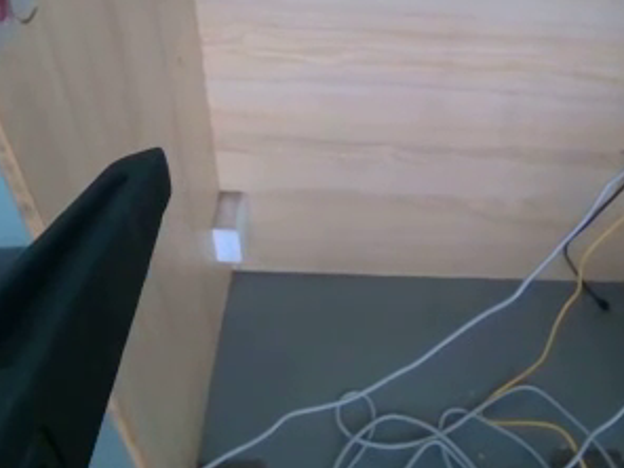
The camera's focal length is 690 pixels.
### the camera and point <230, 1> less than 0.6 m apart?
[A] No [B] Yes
[A]

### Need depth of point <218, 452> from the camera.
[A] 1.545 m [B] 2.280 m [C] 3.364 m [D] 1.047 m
[D]

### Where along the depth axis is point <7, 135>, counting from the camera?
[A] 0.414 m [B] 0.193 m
[A]

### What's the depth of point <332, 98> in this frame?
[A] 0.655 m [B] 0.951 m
[B]

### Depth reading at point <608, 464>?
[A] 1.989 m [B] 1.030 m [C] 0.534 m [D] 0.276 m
[B]

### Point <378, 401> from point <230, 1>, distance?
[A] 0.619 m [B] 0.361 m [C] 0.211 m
[A]

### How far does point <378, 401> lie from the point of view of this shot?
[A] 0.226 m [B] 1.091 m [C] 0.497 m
[B]

